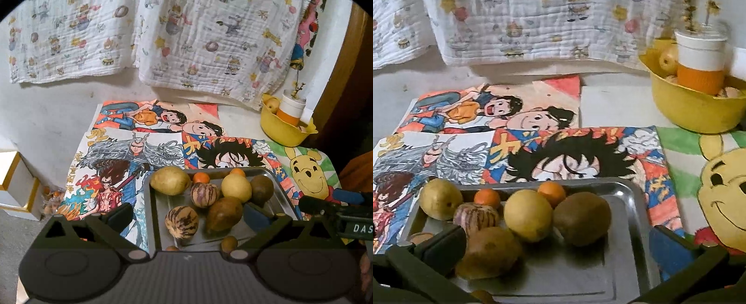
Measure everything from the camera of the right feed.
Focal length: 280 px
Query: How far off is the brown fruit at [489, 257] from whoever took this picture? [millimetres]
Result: 258
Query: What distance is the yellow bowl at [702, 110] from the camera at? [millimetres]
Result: 373
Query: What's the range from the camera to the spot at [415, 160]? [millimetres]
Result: 442
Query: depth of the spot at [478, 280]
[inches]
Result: 11.0
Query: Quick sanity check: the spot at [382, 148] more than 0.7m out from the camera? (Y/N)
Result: N.
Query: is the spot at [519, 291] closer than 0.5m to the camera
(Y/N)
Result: Y.
